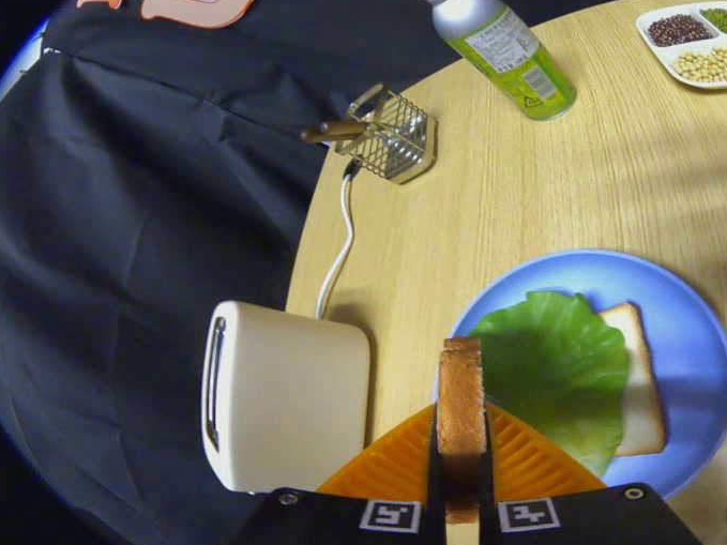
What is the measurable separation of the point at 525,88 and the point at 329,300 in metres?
0.390

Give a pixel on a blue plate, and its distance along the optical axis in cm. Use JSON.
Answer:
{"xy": [687, 317], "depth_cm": 12.5}

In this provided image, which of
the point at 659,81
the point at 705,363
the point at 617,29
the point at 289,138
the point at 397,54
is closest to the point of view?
the point at 705,363

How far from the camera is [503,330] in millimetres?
223

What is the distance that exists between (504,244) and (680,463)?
236mm

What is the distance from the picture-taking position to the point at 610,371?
0.495ft

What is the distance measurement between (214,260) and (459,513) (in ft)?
2.983

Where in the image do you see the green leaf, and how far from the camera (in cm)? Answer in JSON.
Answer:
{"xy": [558, 371], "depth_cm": 17.7}

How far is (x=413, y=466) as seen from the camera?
9.4 centimetres

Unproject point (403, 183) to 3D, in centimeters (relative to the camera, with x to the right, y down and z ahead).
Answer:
(4.8, -13.2, 44.3)

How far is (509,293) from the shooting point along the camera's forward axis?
9.09 inches

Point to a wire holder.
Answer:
(393, 140)

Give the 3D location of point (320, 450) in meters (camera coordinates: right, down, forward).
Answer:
(-0.054, 0.195, 0.302)

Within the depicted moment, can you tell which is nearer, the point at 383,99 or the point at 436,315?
the point at 436,315

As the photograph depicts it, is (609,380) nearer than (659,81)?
Yes

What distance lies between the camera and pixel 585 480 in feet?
0.222

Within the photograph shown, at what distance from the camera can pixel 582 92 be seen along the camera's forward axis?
246 mm

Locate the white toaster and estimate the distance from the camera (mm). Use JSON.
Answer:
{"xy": [286, 397], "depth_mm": 297}

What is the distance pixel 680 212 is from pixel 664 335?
9.8 cm

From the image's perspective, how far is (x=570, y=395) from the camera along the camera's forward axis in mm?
165

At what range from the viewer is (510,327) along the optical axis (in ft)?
0.720
